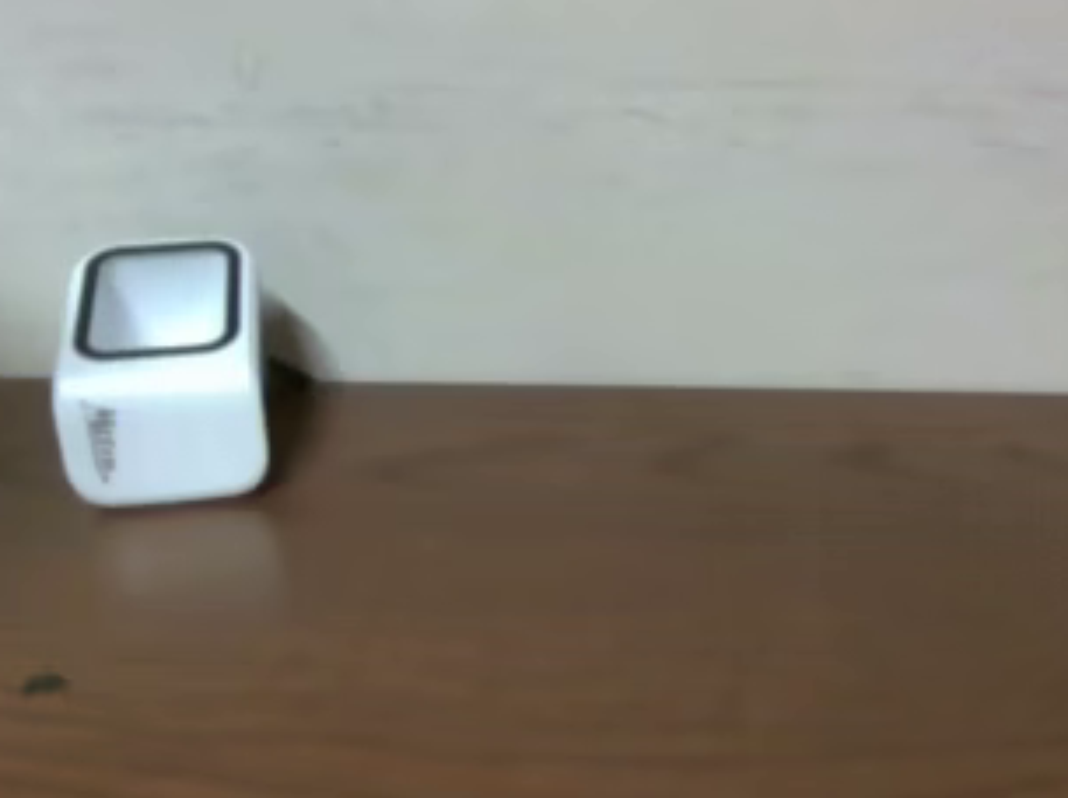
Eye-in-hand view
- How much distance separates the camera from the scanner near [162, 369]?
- That's 48.6 cm.
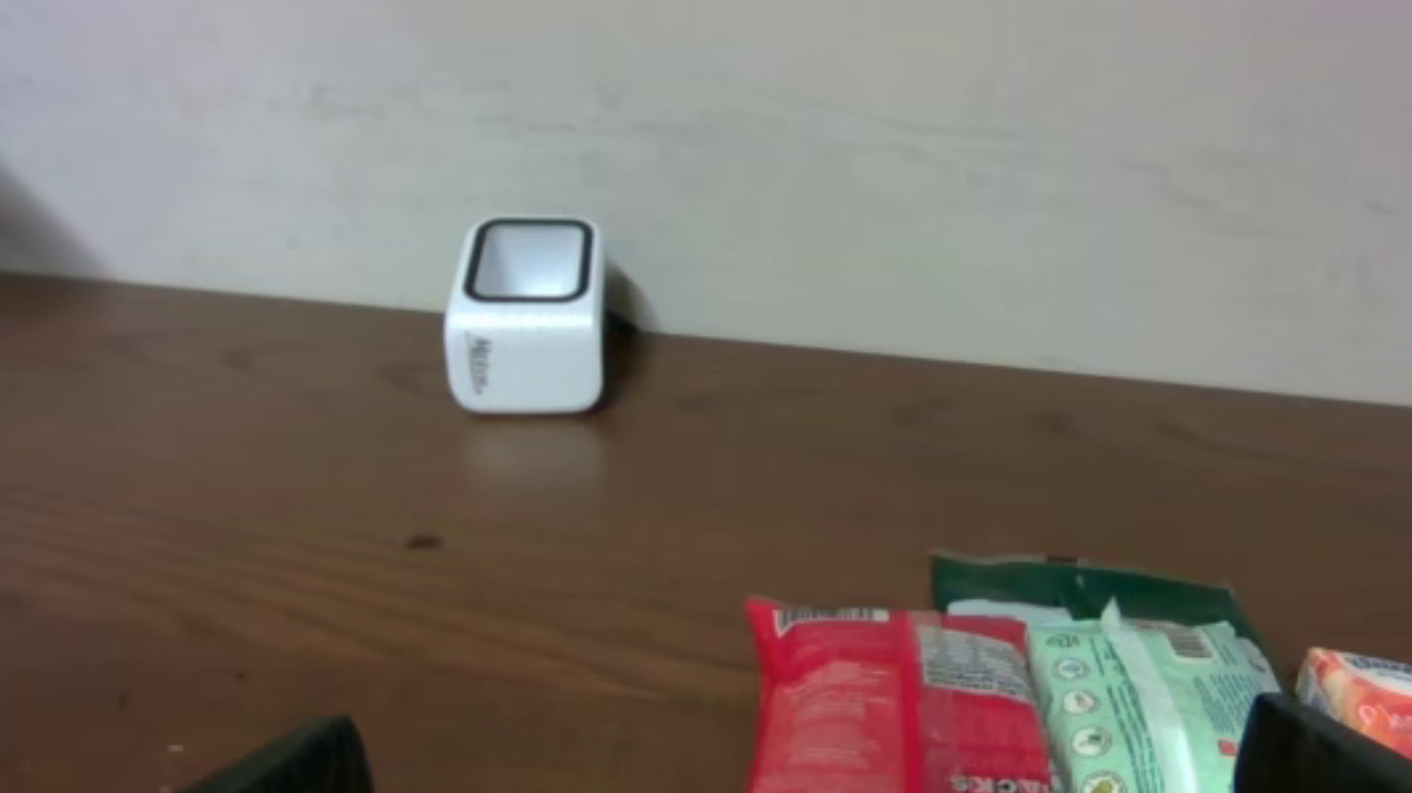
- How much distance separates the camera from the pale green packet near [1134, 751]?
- That's 27.0 cm.
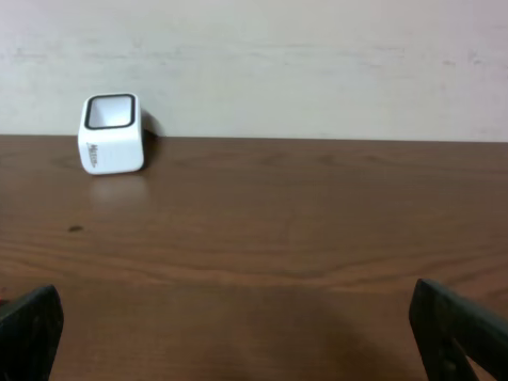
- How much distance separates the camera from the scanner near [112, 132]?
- That's 48.5 cm.
